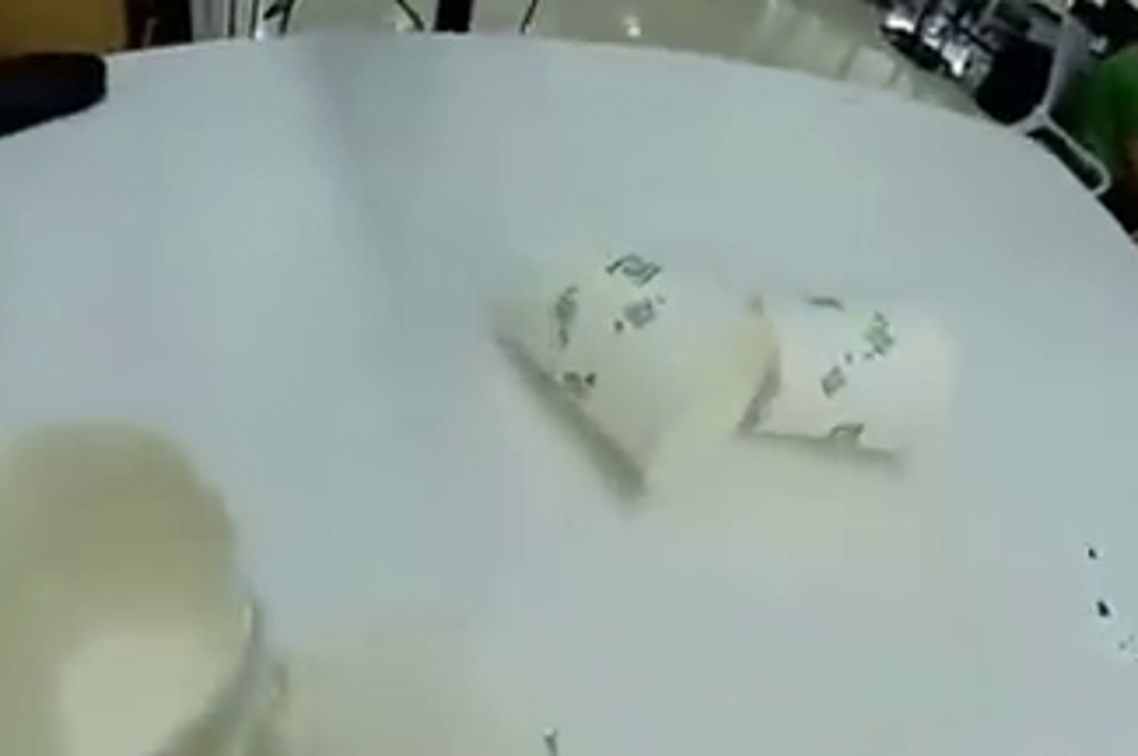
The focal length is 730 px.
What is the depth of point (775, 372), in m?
0.261
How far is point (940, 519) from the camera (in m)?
0.285
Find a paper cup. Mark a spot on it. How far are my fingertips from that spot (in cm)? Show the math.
Where the fingertips would meet: at (540, 725), depth ≈ 12.8 cm
Paper cup: at (656, 351), depth ≈ 23.4 cm
Forward = object depth − fingertip depth = 23.4 − 12.8 = 10.6 cm
Right of the fingertips ≈ 4.7 cm
Down from the fingertips ≈ -8.0 cm
Total distance = √(forward² + right² + down²) = √(10.6² + 4.7² + (-8.0)²) = 14.1 cm
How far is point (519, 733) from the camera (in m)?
0.205
